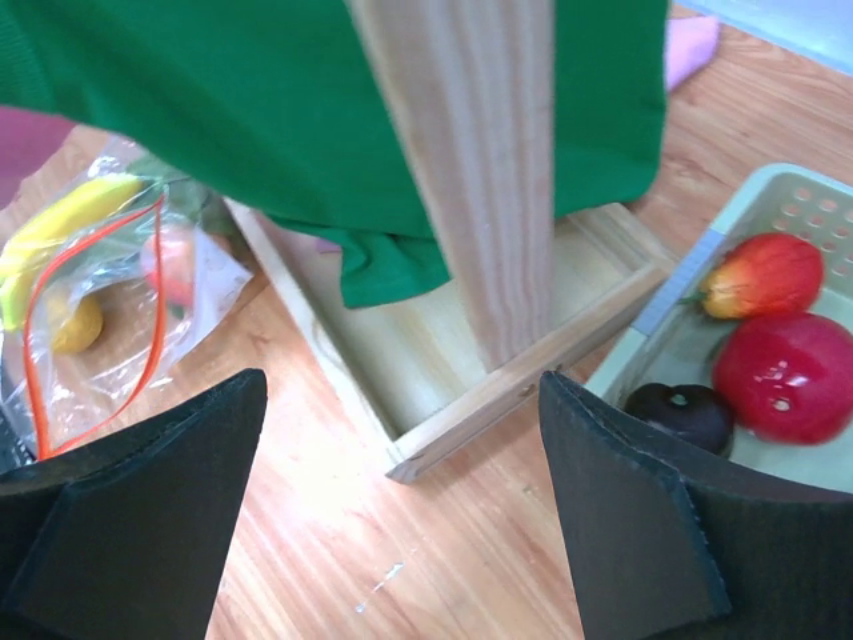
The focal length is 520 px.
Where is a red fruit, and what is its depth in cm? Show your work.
Position in the image: (783, 376)
Opposite edges: (783, 313), (783, 441)
Apparent size = 441 - 313 = 128 px
True size ~ 7.3 cm
Distance from the camera = focal length * true size / apparent size = 520 * 7.3 / 128 = 29.7 cm
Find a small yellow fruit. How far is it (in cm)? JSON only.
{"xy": [75, 330], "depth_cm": 44.1}
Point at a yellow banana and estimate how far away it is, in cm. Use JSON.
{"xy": [104, 194], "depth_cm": 42.9}
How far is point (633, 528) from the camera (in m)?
0.084
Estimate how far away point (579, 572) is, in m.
0.113
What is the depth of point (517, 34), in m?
0.133
